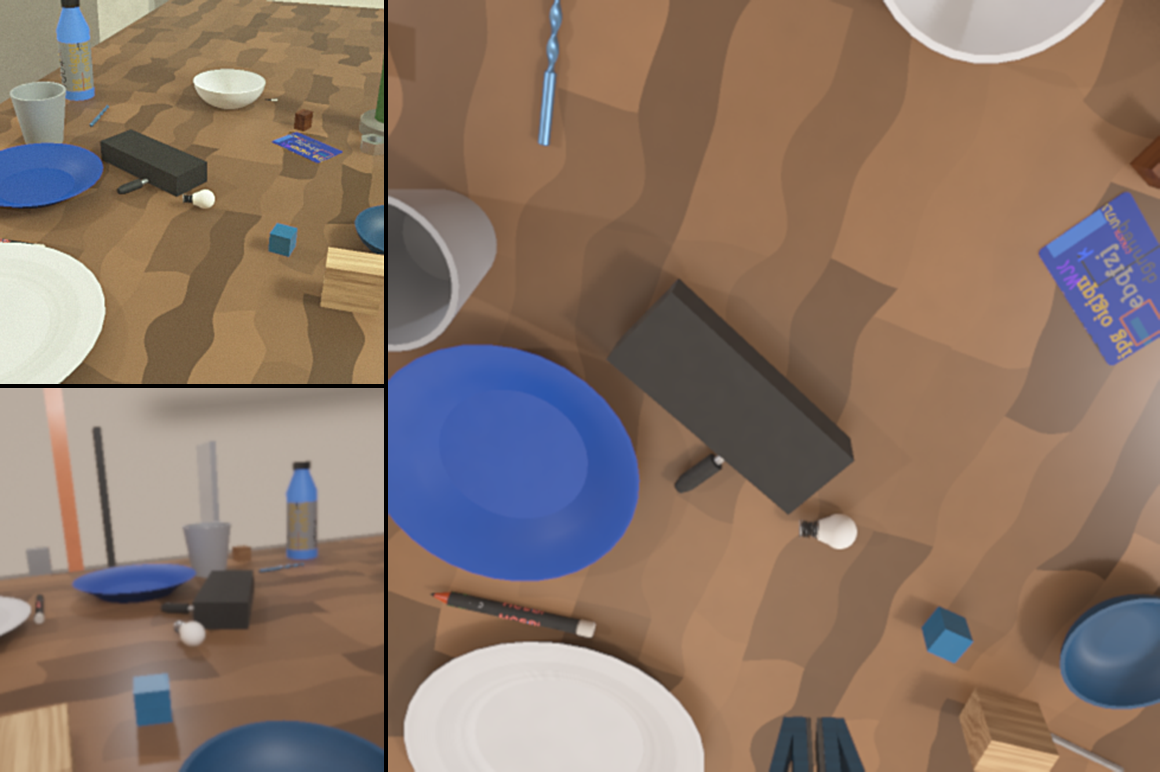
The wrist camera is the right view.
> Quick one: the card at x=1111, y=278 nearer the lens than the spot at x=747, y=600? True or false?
true
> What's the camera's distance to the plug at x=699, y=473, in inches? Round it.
Close to 17 in.
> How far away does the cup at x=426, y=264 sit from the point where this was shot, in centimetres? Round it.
Estimated at 39 cm.
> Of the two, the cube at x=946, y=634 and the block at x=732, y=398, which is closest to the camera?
The block, it seems.
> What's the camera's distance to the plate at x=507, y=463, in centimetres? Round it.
Roughly 44 cm from the viewpoint.
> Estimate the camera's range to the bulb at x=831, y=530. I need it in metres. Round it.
0.44 m.
